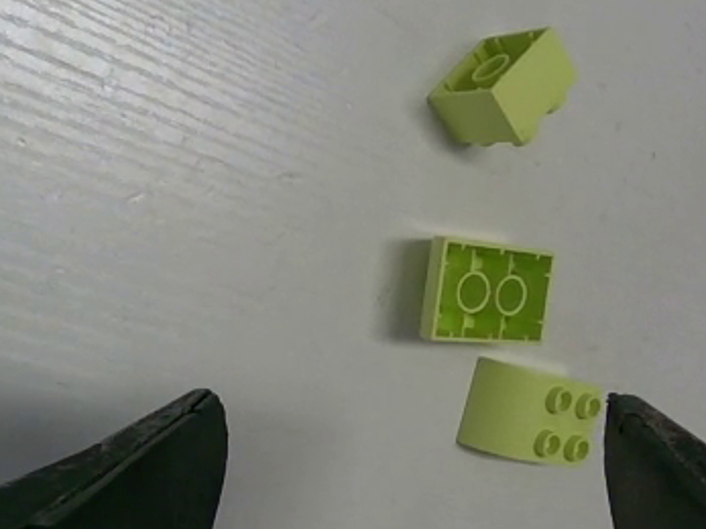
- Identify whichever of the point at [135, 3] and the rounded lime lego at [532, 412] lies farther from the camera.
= rounded lime lego at [532, 412]
